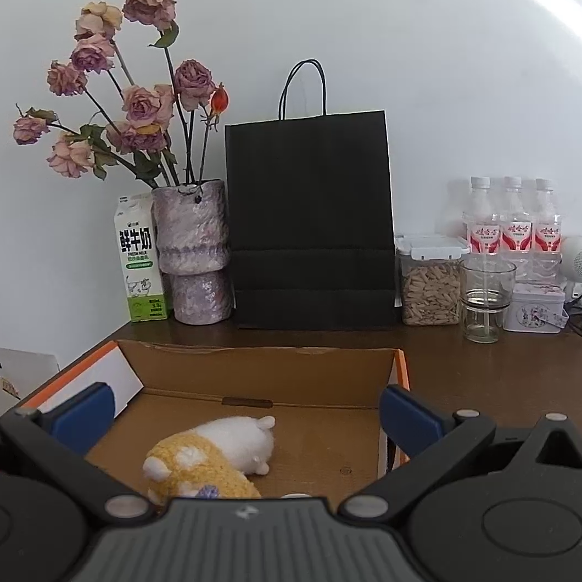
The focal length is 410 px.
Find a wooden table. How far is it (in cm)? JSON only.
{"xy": [522, 388], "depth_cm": 38.7}
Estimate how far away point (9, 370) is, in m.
1.085
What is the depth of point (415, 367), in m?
0.484
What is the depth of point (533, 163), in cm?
55.5
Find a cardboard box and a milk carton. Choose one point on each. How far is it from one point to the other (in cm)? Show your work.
Cardboard box: at (264, 369), depth ≈ 42.9 cm
Milk carton: at (138, 267), depth ≈ 72.4 cm
Gap across the image ≈ 25.0 cm
Depth gap = 72.4 - 42.9 = 29.5 cm
Straight-line distance = sqrt(gap across the image^2 + depth gap^2) = sqrt(25.0^2 + 29.5^2) = 38.7 cm
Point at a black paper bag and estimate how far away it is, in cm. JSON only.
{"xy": [311, 223], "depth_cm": 60.1}
